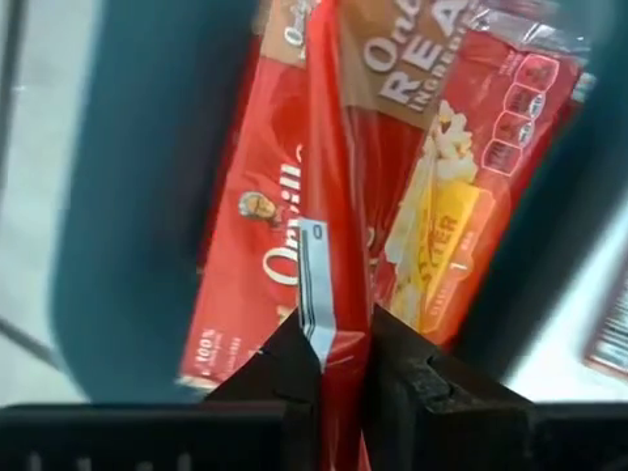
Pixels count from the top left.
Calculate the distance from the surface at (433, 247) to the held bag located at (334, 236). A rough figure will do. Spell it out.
seventy-eight millimetres
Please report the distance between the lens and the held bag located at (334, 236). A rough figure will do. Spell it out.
seventy-eight millimetres
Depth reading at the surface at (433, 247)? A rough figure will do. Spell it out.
one hundred forty-six millimetres
